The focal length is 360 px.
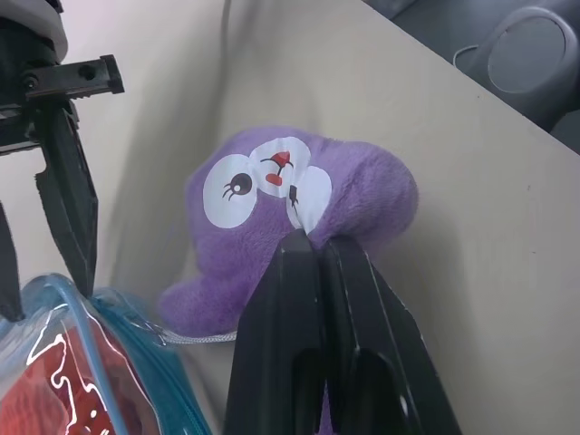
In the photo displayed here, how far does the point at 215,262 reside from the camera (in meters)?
0.132

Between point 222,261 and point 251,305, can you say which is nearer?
point 251,305

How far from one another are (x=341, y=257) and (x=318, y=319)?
0.057ft

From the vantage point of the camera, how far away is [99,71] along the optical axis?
0.149m

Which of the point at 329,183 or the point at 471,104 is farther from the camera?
the point at 471,104

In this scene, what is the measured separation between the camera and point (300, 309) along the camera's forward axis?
0.209 feet

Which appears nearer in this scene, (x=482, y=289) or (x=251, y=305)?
(x=251, y=305)

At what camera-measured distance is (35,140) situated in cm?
15.7

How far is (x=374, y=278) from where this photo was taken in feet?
0.234

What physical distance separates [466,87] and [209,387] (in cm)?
19.1

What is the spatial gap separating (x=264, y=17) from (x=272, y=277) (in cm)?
27.3

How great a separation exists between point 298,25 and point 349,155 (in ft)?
0.659

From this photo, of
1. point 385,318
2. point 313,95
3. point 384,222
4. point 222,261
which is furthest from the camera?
point 313,95

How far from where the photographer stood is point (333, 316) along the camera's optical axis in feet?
0.222

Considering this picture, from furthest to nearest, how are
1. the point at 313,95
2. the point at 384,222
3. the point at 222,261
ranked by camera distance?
the point at 313,95 > the point at 222,261 > the point at 384,222

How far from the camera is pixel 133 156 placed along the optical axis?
280 mm

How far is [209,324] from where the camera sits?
0.135 metres

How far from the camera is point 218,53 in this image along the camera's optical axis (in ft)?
0.944

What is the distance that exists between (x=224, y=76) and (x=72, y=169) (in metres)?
0.152

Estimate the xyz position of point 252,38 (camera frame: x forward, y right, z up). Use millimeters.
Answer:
(276, -29, 141)

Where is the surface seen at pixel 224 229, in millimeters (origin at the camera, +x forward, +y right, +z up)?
(127, -23, -4)

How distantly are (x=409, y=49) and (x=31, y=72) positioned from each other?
188 mm

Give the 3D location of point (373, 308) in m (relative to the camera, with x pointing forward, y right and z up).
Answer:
(0.065, 0.015, -0.016)
